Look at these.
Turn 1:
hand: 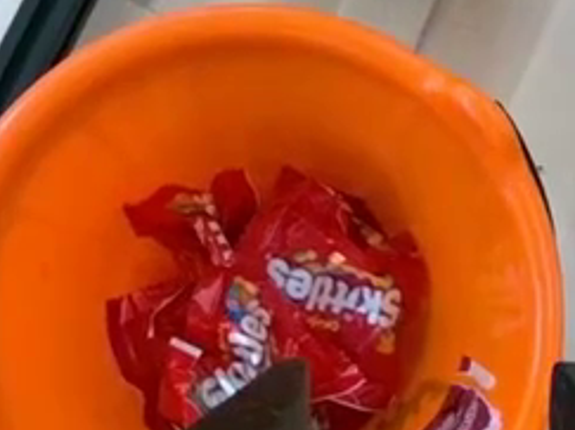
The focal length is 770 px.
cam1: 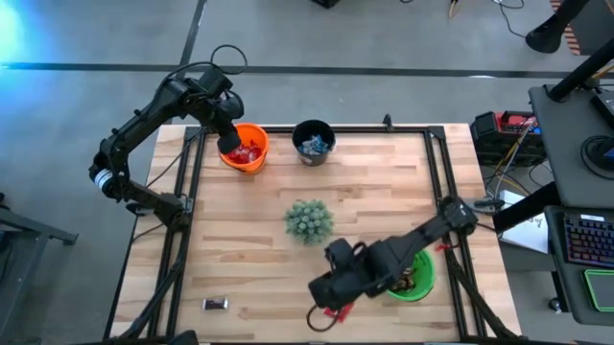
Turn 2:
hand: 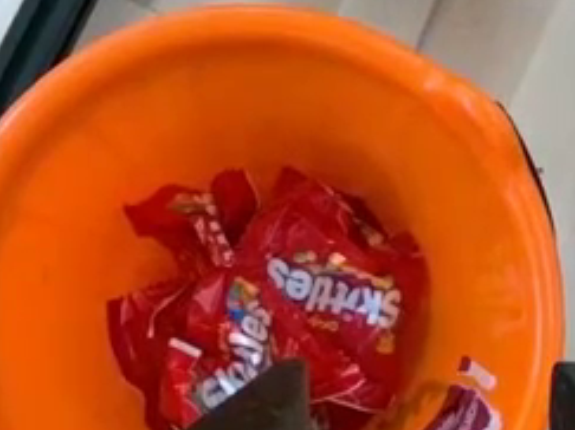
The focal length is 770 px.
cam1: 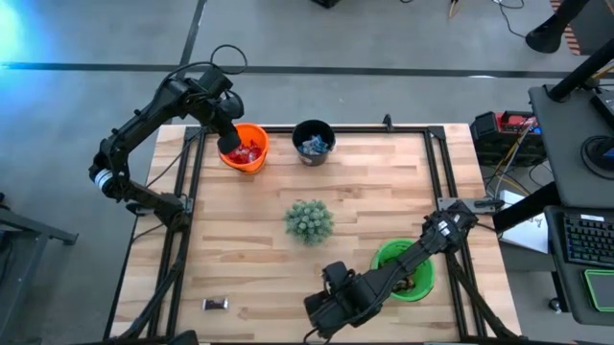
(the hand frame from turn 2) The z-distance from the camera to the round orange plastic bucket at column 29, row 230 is 0.23 metres.
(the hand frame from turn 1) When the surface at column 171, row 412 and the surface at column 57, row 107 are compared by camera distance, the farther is the surface at column 171, row 412.
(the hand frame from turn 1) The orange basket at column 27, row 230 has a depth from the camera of 0.23 metres.
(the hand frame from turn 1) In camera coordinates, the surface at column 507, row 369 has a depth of 0.21 metres.
